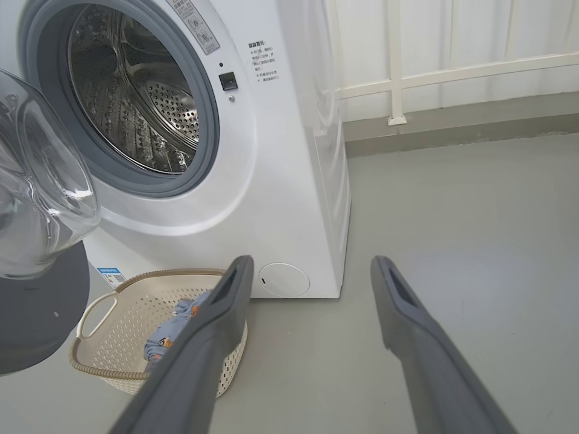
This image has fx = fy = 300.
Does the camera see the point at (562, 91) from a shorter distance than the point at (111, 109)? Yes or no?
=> No
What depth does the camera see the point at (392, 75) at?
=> 1.041 m
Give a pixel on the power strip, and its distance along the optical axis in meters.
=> There isn't a power strip in this view.
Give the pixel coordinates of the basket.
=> (97, 313)
